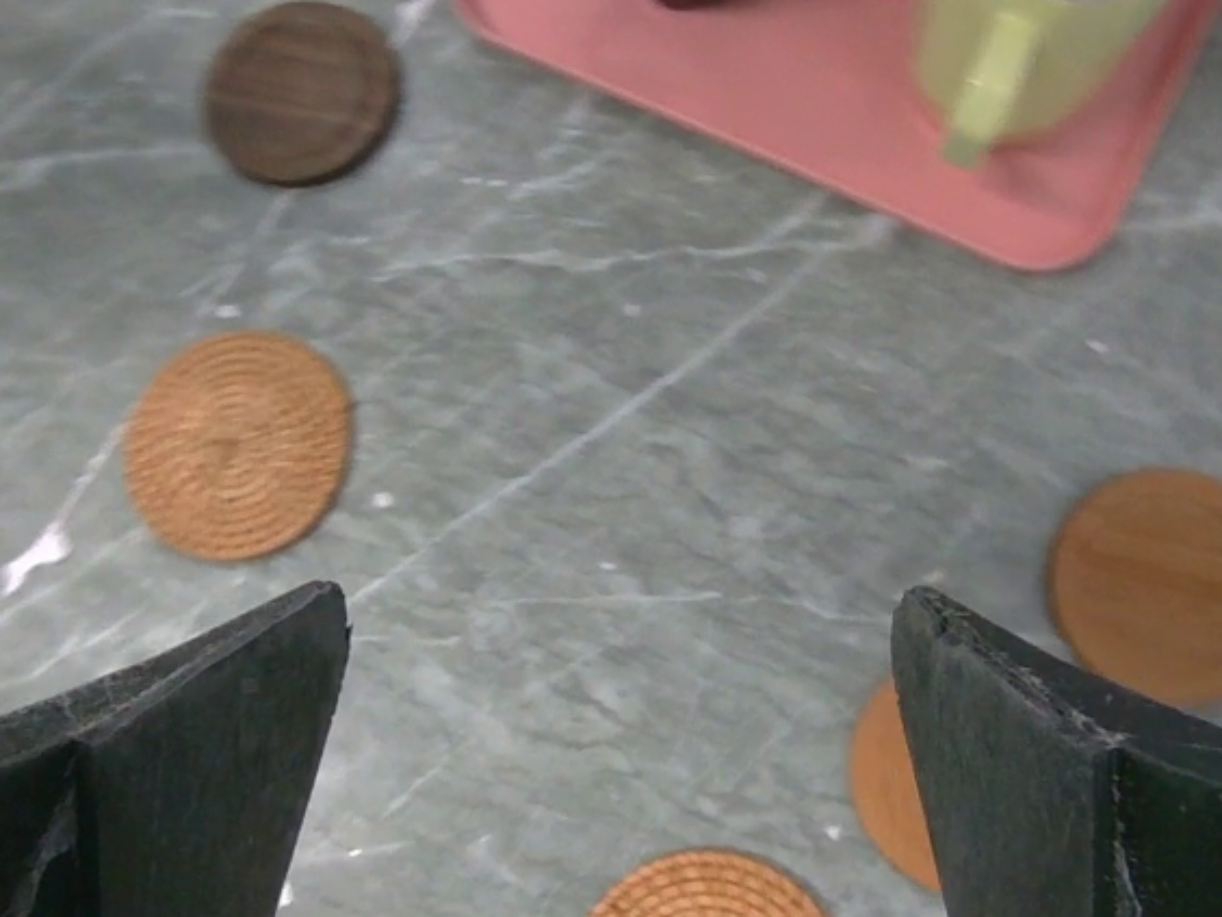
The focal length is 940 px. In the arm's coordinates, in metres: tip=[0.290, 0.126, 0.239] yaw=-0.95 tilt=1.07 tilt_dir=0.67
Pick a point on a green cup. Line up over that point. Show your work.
Green cup: pixel (1030, 33)
Where the gripper would land: (692, 647)
Error right in the image ~ 0.114 m
Error up in the image ~ 0.189 m
Image right, in the arm's axes = (cos(yaw), sin(yaw)) = (cos(-0.95), sin(-0.95)) = (0.582, -0.813)
Image up, in the arm's axes = (-sin(yaw), cos(yaw)) = (0.813, 0.582)
Move = error right * image right + error up * image up = 0.114 * (0.582, -0.813) + 0.189 * (0.813, 0.582) = (0.220, 0.017) m
Goal = tip + move = (0.290, 0.126) + (0.220, 0.017) = (0.510, 0.143) m
Length of the move = sqrt(0.220**2 + 0.017**2) = 0.221 m
Already lined up (within 0.02 m)? 0.221 >= 0.02, so no
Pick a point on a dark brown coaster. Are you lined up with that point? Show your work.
Dark brown coaster: pixel (302, 89)
Where the gripper would land: (692, 647)
Error right in the image ~ -0.173 m
Error up in the image ~ 0.245 m
Image right, in the arm's axes = (cos(yaw), sin(yaw)) = (cos(-0.95), sin(-0.95)) = (0.582, -0.813)
Image up, in the arm's axes = (-sin(yaw), cos(yaw)) = (0.813, 0.582)
Move = error right * image right + error up * image up = -0.173 * (0.582, -0.813) + 0.245 * (0.813, 0.582) = (0.098, 0.283) m
Goal = tip + move = (0.290, 0.126) + (0.098, 0.283) = (0.388, 0.409) m
Length of the move = sqrt(0.098**2 + 0.283**2) = 0.299 m
Lined up (within 0.02 m)? 0.299 >= 0.02, so no
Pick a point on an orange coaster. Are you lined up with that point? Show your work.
Orange coaster: pixel (1168, 577)
Where the gripper would land: (692, 647)
Error right in the image ~ 0.183 m
Error up in the image ~ 0.026 m
Image right, in the arm's axes = (cos(yaw), sin(yaw)) = (cos(-0.95), sin(-0.95)) = (0.582, -0.813)
Image up, in the arm's axes = (-sin(yaw), cos(yaw)) = (0.813, 0.582)
Move = error right * image right + error up * image up = 0.183 * (0.582, -0.813) + 0.026 * (0.813, 0.582) = (0.128, -0.134) m
Goal = tip + move = (0.290, 0.126) + (0.128, -0.134) = (0.418, -0.008) m
Length of the move = sqrt(0.128**2 + (-0.134)**2) = 0.185 m
Lined up (within 0.02 m)? 0.185 >= 0.02, so no
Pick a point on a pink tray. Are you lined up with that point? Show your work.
Pink tray: pixel (774, 72)
Where the gripper would land: (692, 647)
Error right in the image ~ 0.038 m
Error up in the image ~ 0.246 m
Image right, in the arm's axes = (cos(yaw), sin(yaw)) = (cos(-0.95), sin(-0.95)) = (0.582, -0.813)
Image up, in the arm's axes = (-sin(yaw), cos(yaw)) = (0.813, 0.582)
Move = error right * image right + error up * image up = 0.038 * (0.582, -0.813) + 0.246 * (0.813, 0.582) = (0.222, 0.112) m
Goal = tip + move = (0.290, 0.126) + (0.222, 0.112) = (0.512, 0.238) m
Length of the move = sqrt(0.222**2 + 0.112**2) = 0.249 m
Lined up (within 0.02 m)? 0.249 >= 0.02, so no
